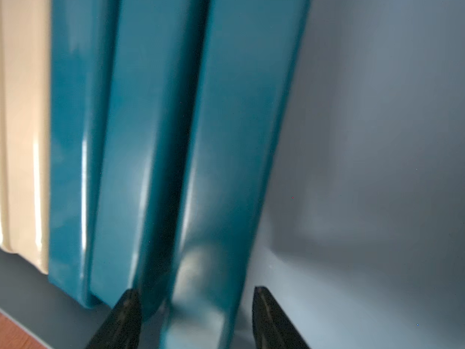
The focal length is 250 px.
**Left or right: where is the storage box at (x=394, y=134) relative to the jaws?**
right

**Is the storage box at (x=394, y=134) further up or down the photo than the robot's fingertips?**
up

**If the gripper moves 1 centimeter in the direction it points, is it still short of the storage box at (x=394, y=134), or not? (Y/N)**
Y

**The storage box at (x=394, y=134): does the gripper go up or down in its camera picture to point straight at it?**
up

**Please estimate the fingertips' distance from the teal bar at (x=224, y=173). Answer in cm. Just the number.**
5.1

